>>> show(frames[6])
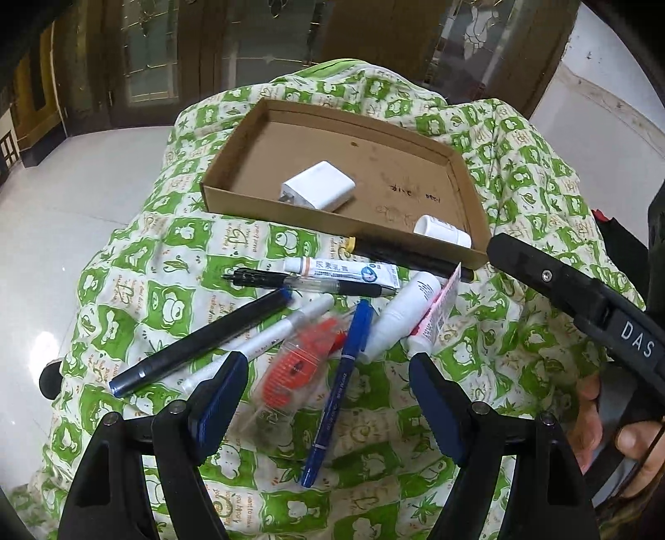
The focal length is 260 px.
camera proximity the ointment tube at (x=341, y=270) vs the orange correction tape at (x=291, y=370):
the orange correction tape
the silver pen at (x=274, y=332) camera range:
16.9cm
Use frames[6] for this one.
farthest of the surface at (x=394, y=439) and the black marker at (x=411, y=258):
the black marker at (x=411, y=258)
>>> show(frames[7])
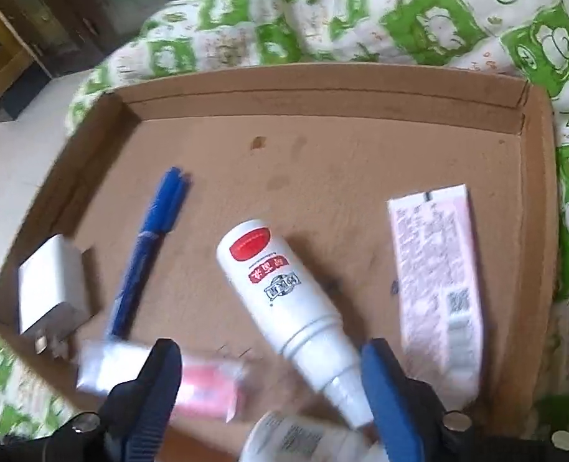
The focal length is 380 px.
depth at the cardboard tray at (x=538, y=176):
13.7cm
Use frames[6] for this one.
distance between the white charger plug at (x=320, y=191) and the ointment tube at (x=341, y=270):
7.6cm
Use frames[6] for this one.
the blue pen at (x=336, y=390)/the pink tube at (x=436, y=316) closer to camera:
the blue pen
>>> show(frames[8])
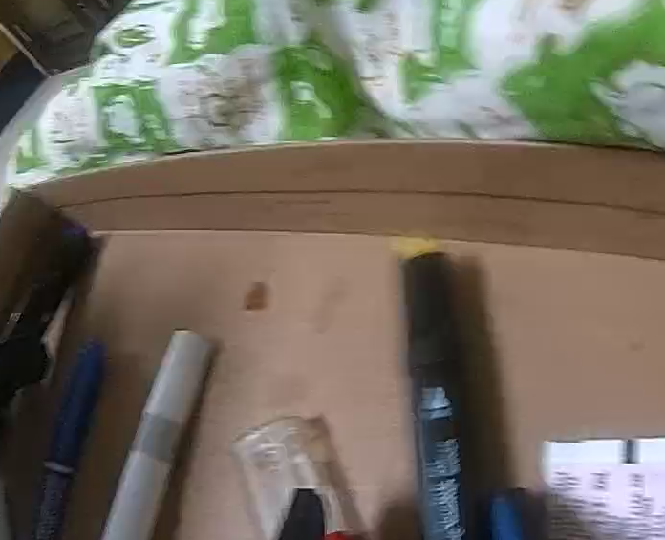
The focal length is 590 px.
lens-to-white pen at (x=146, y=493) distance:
15.9cm
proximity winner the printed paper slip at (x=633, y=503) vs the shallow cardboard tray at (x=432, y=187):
the printed paper slip
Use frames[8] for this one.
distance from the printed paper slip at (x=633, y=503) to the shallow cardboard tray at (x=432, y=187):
9.2cm
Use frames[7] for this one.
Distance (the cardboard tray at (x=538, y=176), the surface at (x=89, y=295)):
25.8cm
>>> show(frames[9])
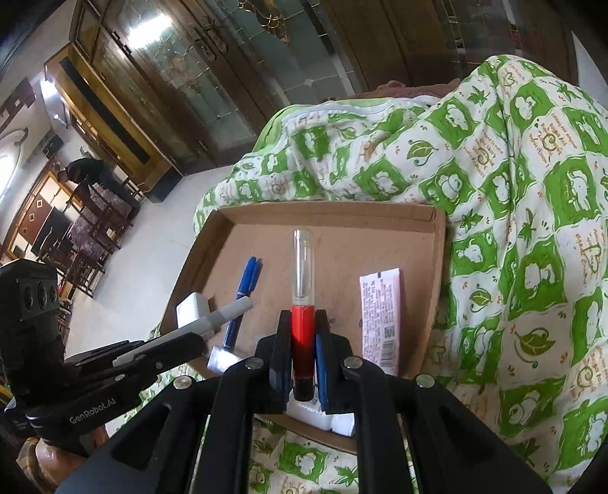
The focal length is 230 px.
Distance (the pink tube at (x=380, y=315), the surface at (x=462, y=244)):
9.6cm
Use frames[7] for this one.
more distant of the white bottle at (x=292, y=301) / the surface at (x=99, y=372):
the surface at (x=99, y=372)
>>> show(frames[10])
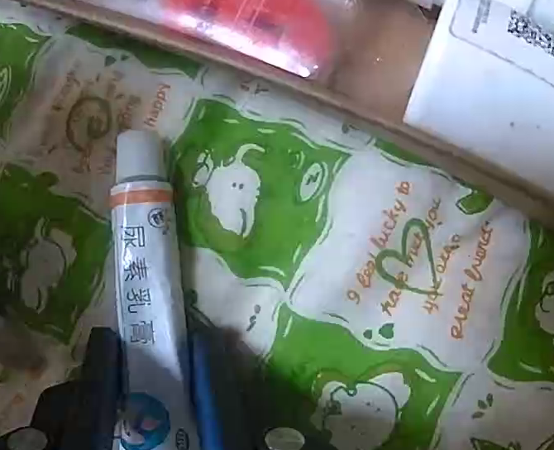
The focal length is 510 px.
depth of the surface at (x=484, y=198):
11.4cm
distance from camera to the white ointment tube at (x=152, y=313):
11.0cm
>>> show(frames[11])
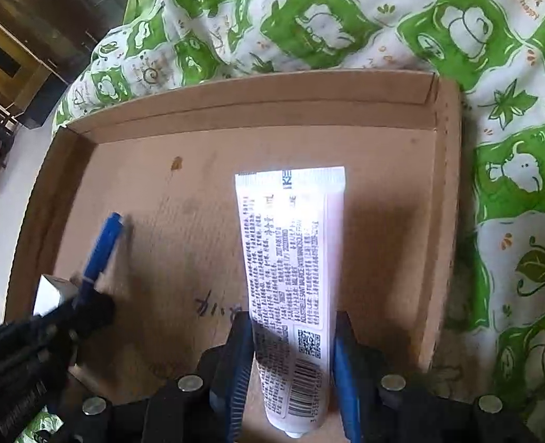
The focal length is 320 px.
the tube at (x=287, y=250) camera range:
10.0cm
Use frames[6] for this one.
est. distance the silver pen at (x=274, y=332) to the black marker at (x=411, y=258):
14.7cm
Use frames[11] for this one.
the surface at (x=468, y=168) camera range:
11.3cm
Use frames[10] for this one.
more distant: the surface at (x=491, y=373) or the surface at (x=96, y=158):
the surface at (x=96, y=158)
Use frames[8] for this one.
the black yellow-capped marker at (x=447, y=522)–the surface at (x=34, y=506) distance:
17.2cm
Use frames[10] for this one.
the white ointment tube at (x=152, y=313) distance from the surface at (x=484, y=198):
8.1cm
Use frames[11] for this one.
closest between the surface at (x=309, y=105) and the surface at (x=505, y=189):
the surface at (x=505, y=189)
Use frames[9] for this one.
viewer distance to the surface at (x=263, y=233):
31.3cm
